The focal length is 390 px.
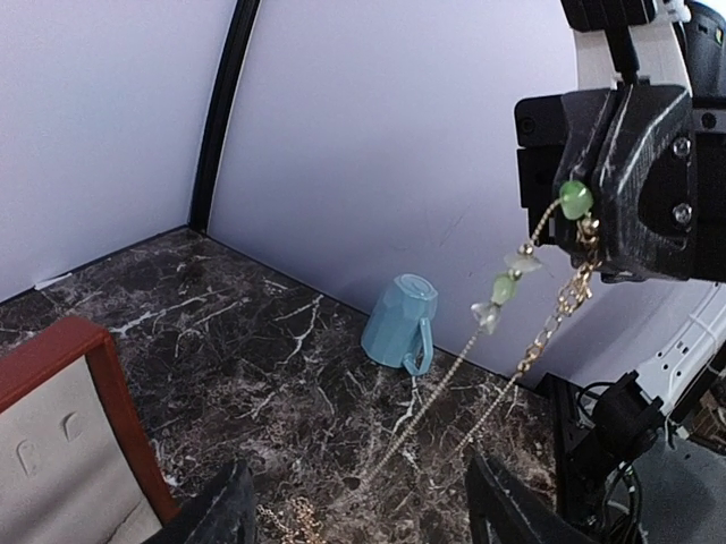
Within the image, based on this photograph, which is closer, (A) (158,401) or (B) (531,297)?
(A) (158,401)

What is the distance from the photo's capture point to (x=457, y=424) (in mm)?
449

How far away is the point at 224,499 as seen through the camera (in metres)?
0.075

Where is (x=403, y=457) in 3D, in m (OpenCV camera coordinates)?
(0.053, 0.197, 0.383)

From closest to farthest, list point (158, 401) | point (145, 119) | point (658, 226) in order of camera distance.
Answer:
point (658, 226) < point (158, 401) < point (145, 119)

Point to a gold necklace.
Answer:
(501,287)

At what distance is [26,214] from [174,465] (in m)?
0.373

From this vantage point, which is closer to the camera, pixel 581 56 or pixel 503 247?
pixel 581 56

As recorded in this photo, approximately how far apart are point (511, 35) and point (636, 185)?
53.0 centimetres

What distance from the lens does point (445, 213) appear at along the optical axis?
583 mm

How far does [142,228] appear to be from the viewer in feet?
2.012

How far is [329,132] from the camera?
23.96 inches

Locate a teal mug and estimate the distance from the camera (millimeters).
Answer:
[399, 323], 488 millimeters

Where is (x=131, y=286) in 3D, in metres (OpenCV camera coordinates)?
(-0.311, 0.018, 0.483)

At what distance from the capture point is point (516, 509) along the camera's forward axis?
0.215ft

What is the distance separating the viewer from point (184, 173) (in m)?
0.663

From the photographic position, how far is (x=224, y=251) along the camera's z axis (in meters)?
0.650

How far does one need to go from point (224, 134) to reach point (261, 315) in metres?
0.375

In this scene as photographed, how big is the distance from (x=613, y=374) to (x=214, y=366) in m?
0.640
